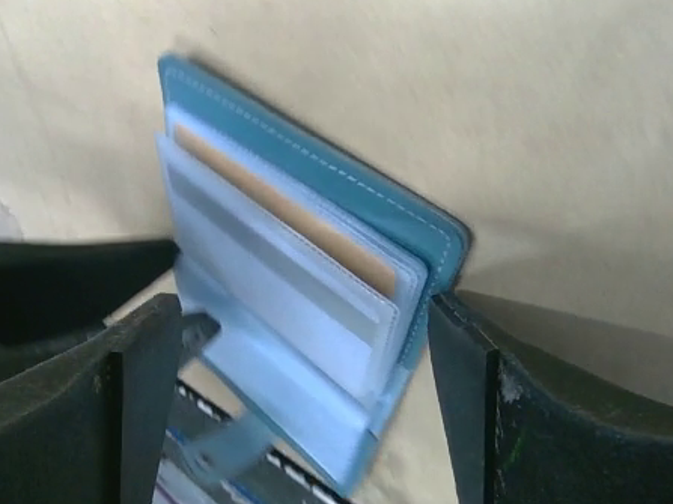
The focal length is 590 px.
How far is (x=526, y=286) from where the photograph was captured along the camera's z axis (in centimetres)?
13.3

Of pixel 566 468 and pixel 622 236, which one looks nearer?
pixel 566 468

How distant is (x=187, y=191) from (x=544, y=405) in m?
0.148

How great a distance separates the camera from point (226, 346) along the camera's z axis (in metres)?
0.245

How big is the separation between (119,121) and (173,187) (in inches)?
1.75

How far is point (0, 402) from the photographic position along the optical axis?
0.257 ft

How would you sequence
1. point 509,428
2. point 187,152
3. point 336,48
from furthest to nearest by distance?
1. point 187,152
2. point 336,48
3. point 509,428

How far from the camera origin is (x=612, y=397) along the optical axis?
0.274 ft

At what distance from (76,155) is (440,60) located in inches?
8.45

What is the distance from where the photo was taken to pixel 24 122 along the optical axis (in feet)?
0.984

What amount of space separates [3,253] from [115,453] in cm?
13.5

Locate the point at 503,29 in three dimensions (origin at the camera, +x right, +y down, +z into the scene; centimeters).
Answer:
(3.0, -4.0, 10.6)

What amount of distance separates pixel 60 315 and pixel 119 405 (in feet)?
0.464

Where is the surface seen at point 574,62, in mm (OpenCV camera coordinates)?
(40, -32, 101)

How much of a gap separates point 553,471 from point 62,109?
0.829 feet

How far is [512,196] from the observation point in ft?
0.403

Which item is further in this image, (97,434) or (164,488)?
(164,488)

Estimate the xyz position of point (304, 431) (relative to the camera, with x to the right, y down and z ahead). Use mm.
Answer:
(-13, 70, 232)

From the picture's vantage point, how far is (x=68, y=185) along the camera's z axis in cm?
30.4

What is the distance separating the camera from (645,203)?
10.5cm

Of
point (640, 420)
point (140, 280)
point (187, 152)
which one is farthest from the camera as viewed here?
point (140, 280)

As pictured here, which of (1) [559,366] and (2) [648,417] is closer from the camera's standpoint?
(2) [648,417]

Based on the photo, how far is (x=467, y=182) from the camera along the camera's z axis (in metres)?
0.129
